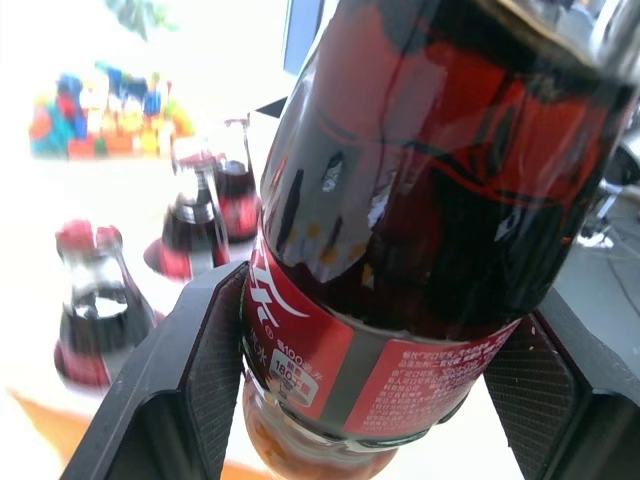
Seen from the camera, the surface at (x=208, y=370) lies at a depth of 6.5 cm.
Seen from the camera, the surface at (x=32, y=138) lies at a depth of 48.5 cm.
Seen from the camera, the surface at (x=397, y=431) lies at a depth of 7.1 cm.
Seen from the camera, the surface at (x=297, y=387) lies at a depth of 6.9 cm.
